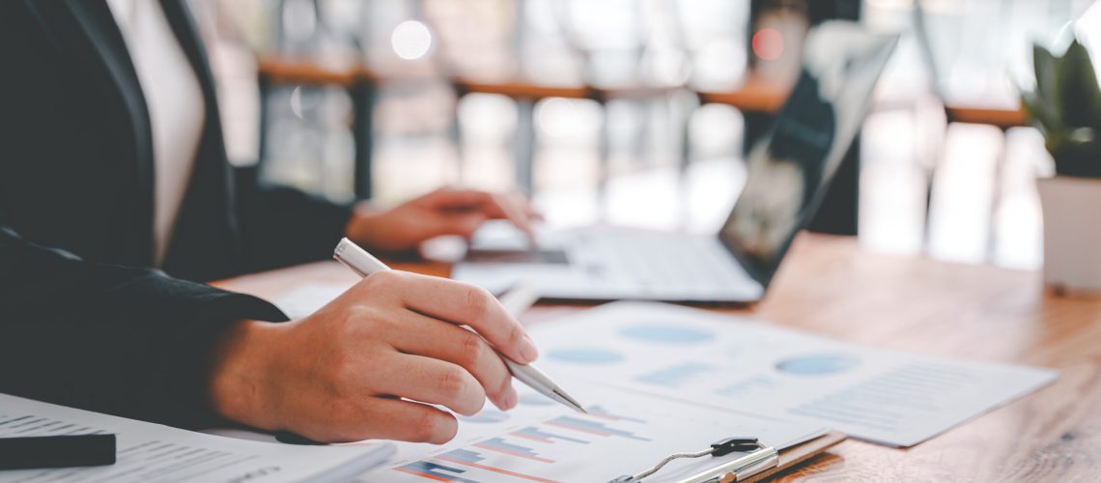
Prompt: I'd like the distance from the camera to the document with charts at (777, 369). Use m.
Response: The depth is 0.793 meters.

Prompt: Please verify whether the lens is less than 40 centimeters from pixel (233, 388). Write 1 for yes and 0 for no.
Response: 0

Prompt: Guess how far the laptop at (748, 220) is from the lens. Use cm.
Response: Somewhere near 106.1 centimeters.

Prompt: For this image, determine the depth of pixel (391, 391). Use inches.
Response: Its depth is about 25.0 inches.

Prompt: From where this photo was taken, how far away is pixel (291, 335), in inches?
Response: It's about 25.8 inches away.

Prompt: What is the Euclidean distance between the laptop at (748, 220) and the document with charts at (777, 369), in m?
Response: Around 0.280 meters.

